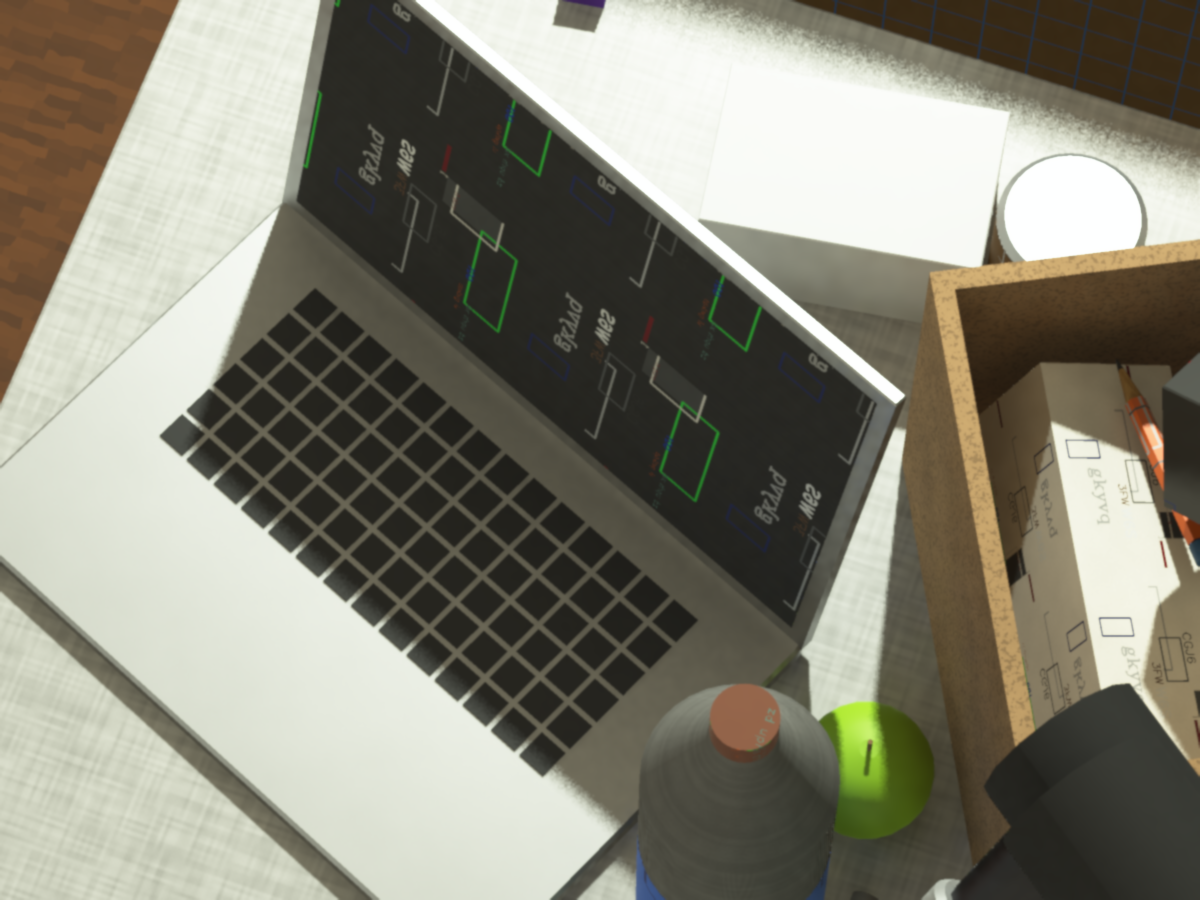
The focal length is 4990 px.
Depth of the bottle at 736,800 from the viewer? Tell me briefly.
Somewhere near 2.14 m.
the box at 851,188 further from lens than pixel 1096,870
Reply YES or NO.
YES
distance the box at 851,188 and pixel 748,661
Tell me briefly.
They're about 0.24 m apart.
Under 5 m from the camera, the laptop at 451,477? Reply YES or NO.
YES
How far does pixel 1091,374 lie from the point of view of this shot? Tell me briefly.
Roughly 2.34 m from the viewpoint.
